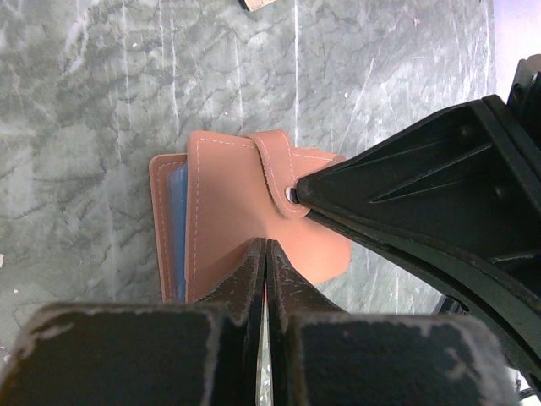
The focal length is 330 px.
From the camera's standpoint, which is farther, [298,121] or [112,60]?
[298,121]

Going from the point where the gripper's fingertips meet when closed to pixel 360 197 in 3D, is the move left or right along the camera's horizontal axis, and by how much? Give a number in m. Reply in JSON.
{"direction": "right", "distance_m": 0.037}

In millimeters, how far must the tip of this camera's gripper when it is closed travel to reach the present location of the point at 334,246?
49

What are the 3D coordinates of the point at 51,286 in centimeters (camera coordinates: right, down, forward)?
(-7.3, 2.7, 10.9)

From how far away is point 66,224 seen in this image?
0.364 ft

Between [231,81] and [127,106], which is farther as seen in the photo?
[231,81]

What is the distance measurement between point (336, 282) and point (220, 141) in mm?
135

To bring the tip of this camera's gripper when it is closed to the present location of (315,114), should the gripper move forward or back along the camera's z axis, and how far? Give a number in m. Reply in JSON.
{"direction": "forward", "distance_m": 0.048}

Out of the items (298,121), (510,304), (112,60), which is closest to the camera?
(510,304)

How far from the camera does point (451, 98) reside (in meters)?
0.353

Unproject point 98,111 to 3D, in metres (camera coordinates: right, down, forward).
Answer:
(-0.060, -0.033, 0.116)

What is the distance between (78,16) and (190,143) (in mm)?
55

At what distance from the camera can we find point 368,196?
13.7cm

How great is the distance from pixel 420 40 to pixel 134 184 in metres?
0.284

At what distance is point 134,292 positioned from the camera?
0.421 ft

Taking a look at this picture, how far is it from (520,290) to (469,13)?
0.410 meters

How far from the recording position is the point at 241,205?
0.459 ft

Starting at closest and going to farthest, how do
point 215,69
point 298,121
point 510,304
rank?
point 510,304
point 215,69
point 298,121

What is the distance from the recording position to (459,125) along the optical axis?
5.14 inches

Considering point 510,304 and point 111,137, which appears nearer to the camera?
point 510,304

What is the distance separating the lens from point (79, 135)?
11.2cm

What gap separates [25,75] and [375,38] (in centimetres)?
22.1

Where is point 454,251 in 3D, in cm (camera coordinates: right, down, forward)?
(6.0, 1.5, 10.6)

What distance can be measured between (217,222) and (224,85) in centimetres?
6.5

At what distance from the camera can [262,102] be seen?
168 millimetres

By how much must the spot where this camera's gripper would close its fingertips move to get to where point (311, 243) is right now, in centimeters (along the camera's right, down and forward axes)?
(2.0, 0.1, 2.2)

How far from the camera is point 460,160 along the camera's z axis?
4.63 inches
